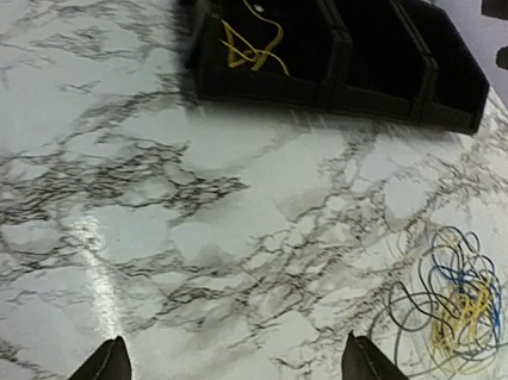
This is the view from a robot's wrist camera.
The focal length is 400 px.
- If the left and right halves of the photo were swapped, would the marble at (47, 201) end up in the left half?
= no
- Seen from the camera, would moving leftward make the gripper's sideways miss of the marble at (47, 201) worse?
= no
- Stitching this image onto the right end of a panorama, would the black three-compartment bin at (385, 68) sit nearer the stitch line than the far edge?
= no
- If the robot was trying to centre the black three-compartment bin at (385, 68), did its aim overshoot to the left?
= yes
